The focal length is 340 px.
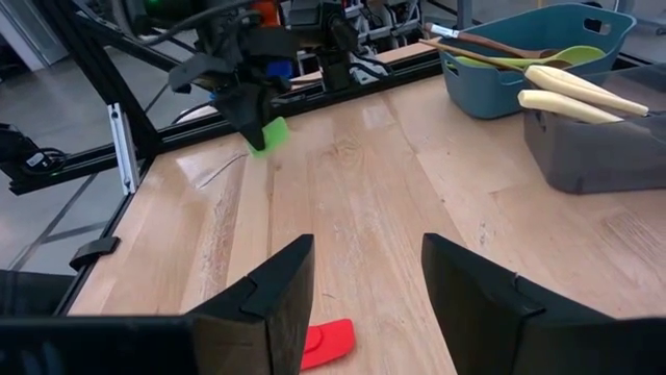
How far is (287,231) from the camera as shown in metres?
0.374

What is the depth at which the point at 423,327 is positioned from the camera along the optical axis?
256mm

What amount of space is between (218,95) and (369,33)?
1.840m

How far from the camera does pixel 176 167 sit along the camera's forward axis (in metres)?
0.560

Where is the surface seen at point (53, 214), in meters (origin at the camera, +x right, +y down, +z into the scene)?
(-1.890, 0.169, 2.244)

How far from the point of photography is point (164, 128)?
64.6cm

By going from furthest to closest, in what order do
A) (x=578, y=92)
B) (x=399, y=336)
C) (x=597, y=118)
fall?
1. (x=578, y=92)
2. (x=597, y=118)
3. (x=399, y=336)

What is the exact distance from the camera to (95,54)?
50.1 cm

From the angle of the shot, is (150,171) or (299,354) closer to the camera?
(299,354)

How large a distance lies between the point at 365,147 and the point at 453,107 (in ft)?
0.474

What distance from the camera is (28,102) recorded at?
4.355 meters

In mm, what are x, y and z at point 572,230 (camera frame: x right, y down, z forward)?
(205, 36, 287)

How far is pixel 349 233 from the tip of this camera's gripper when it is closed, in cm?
24.2

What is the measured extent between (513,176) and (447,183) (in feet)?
0.219

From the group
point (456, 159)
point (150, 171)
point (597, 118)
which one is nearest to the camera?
point (597, 118)

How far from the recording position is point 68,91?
438.8 cm

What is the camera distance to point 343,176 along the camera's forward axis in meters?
0.428

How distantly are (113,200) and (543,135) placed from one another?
8.194 ft

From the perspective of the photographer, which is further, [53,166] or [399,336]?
[53,166]

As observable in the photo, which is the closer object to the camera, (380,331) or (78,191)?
(380,331)

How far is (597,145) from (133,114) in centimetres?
63.4

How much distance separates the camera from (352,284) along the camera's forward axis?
11.84 inches

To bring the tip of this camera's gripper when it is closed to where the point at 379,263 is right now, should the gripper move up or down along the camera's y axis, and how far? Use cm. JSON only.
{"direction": "down", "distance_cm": 5.0}

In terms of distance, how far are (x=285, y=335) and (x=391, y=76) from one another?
566 mm

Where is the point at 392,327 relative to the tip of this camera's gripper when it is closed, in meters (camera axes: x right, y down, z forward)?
(0.035, 0.090, 0.153)

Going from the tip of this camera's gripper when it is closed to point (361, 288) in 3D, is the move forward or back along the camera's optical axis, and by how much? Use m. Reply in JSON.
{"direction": "forward", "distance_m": 0.187}

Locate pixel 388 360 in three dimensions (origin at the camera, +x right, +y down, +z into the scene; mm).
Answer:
(39, 125, 243)
